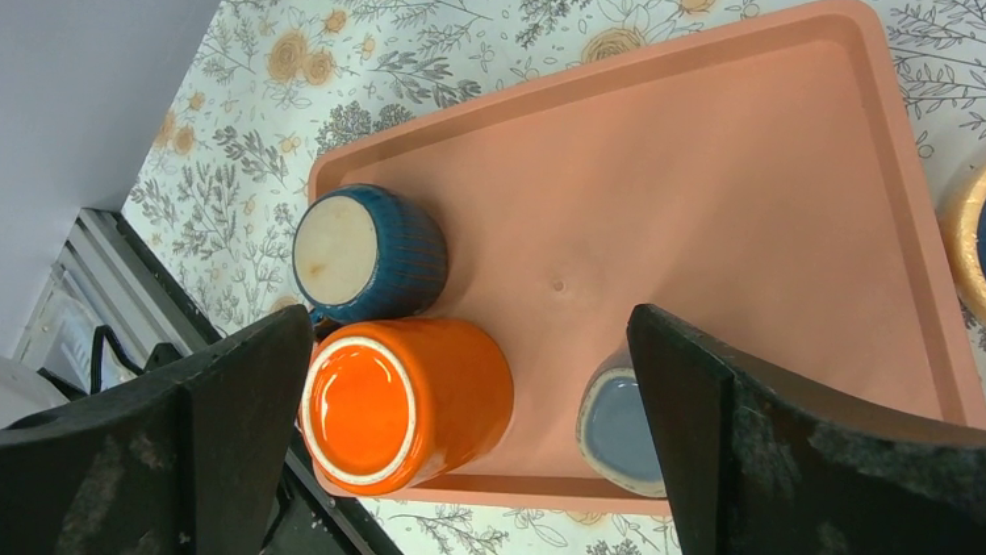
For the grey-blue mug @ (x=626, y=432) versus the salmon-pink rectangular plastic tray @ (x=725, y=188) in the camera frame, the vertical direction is down.
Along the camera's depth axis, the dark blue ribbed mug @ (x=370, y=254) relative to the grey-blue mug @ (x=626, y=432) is farther.
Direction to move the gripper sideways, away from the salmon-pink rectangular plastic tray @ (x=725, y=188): left.
